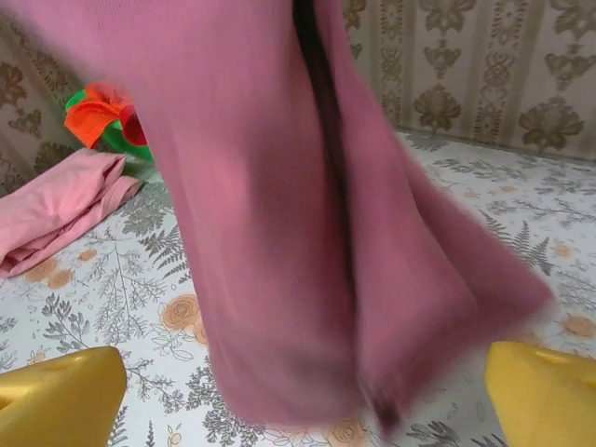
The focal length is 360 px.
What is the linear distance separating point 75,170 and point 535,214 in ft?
1.937

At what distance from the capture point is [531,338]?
0.915 ft

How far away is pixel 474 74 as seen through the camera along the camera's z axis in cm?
46.1

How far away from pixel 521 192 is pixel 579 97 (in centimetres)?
13.4

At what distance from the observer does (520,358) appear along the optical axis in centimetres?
8.0

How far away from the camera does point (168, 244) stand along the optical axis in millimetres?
431

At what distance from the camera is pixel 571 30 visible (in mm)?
379

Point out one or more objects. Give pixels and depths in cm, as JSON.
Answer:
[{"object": "light pink t-shirt", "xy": [56, 209], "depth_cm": 47.7}]

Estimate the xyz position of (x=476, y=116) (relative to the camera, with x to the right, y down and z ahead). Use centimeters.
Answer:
(24.0, -14.5, 49.3)

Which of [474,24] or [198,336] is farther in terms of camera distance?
[474,24]

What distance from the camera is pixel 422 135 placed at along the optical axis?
0.520m

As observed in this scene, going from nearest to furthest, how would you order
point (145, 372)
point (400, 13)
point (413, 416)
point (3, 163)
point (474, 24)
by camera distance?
point (413, 416) < point (145, 372) < point (474, 24) < point (400, 13) < point (3, 163)

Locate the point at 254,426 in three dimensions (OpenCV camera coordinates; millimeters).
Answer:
(-34, 149, 265)

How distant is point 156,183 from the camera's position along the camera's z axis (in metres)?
0.536

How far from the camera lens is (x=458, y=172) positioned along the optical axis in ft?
1.444

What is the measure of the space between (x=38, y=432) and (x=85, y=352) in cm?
2.1

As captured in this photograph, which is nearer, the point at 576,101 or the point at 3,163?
the point at 576,101

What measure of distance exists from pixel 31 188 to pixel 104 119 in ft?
0.545
